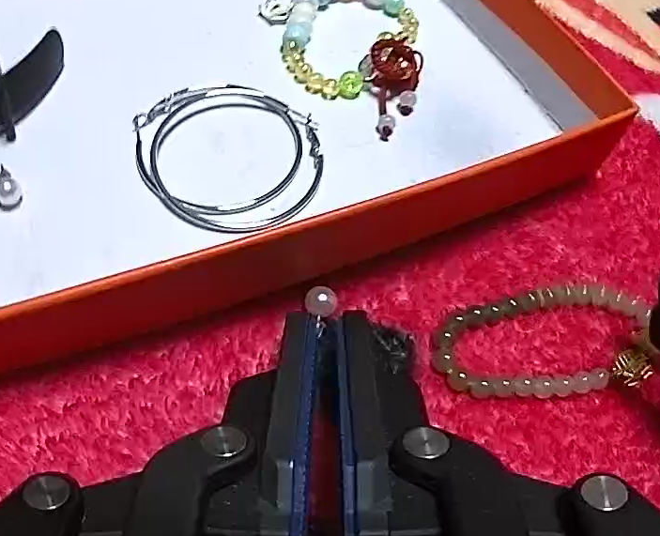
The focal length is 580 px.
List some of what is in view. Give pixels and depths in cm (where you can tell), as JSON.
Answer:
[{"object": "orange tray", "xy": [160, 285], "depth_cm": 11.5}, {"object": "pearl earring", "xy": [321, 301]}]

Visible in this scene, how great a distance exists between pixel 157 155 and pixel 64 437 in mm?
85

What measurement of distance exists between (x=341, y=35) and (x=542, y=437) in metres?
0.152

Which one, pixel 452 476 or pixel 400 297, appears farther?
pixel 400 297

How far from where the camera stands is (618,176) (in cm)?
18.1

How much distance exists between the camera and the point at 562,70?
177 mm

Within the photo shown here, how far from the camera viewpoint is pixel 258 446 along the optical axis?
8.8cm

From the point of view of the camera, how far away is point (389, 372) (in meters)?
0.105

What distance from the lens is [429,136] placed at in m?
0.178

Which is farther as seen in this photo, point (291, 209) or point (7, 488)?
point (291, 209)

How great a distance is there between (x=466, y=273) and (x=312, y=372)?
0.069 m

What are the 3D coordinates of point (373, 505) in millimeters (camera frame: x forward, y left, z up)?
(77, -6, -34)

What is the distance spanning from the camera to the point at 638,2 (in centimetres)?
24.6

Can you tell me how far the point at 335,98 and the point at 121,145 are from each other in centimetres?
7.0

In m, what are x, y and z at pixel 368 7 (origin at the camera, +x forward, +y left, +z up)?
(0.211, -0.015, 0.102)

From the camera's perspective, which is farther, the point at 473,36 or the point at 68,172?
the point at 473,36

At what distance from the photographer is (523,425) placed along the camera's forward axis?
0.133 meters

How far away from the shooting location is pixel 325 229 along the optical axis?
0.124m
